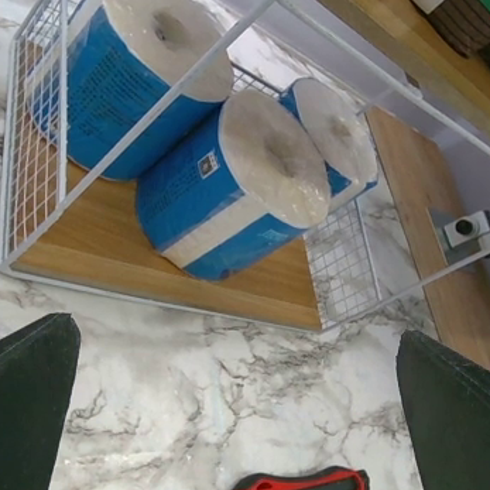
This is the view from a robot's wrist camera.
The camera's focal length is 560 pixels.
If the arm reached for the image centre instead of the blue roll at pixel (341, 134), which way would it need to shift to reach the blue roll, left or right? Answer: right
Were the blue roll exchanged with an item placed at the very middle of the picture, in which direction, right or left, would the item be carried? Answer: right
